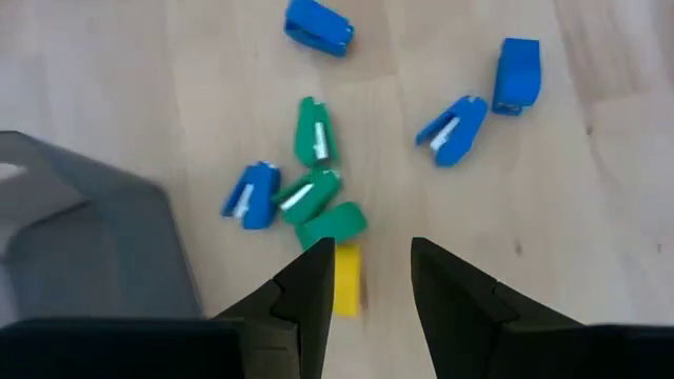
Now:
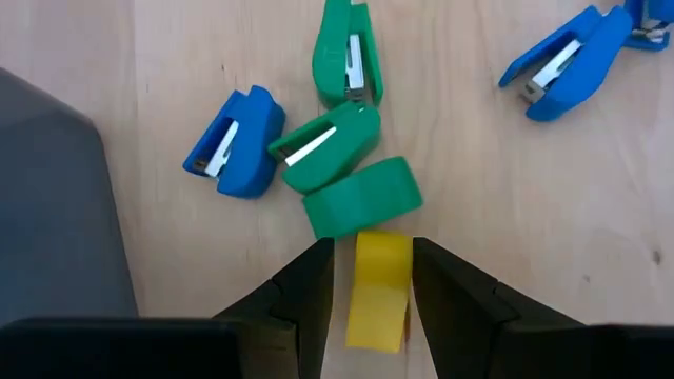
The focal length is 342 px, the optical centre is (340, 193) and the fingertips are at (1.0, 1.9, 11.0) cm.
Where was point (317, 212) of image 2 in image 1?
[304, 236]
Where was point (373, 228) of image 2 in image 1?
[342, 244]
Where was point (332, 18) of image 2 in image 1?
[303, 114]
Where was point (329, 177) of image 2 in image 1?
[309, 215]
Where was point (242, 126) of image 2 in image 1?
[255, 186]
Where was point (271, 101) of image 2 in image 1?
[271, 169]
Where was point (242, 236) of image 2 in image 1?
[261, 256]
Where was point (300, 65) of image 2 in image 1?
[288, 139]
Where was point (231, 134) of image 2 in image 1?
[248, 192]
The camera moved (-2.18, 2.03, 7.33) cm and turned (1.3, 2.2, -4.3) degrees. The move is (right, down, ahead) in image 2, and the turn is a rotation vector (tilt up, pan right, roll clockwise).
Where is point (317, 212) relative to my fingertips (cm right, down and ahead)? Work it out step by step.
Same point in image 1: (304, 236)
Lens distortion: small
Without the rotation = (304, 236) rotated by (-1.3, -2.2, 4.3) degrees = (287, 241)
Shift in x = 287 − 317 = -30 px
Pixels from centre = 287 − 340 = -53 px
Depth = (focal length × move right − pixels from centre × move ahead) ÷ shift = (342 × (-2.18) − (-53) × 7.33) ÷ (-30) = (-745.56 − (-388.49)) ÷ (-30) = -357.07 ÷ (-30) = 11.9 cm
Right of the camera = (x − centre x) × depth ÷ focal length = (317 − 340) × 11.9 ÷ 342 = -0.8 cm
Down from the camera = (y − centre y) × depth ÷ focal length = (212 − 193) × 11.9 ÷ 342 = 0.7 cm
Offset = (right, down, depth) − fingertips = (-0.8, 0.7, 11.9) − (1.0, 1.9, 11.0) = (-1.8, -1.2, 0.9) cm
Between the fingers? maybe
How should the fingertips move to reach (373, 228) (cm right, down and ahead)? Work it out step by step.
Same point in image 1: (342, 244)
Lens distortion: small
Without the rotation = (342, 244) rotated by (-1.3, -2.2, 4.3) degrees = (325, 252)
Shift in x = 325 − 373 = -48 px
Pixels from centre = 325 − 340 = -15 px
Depth = (focal length × move right − pixels from centre × move ahead) ÷ shift = (342 × (-2.18) − (-15) × 7.33) ÷ (-48) = (-745.56 − (-109.95)) ÷ (-48) = -635.61 ÷ (-48) = 13.2 cm
Right of the camera = (x − centre x) × depth ÷ focal length = (373 − 340) × 13.2 ÷ 342 = 1.3 cm
Down from the camera = (y − centre y) × depth ÷ focal length = (228 − 193) × 13.2 ÷ 342 = 1.4 cm
Offset = (right, down, depth) − fingertips = (1.3, 1.4, 13.2) − (1.0, 1.9, 11.0) = (0.3, -0.5, 2.2) cm
Between the fingers? no
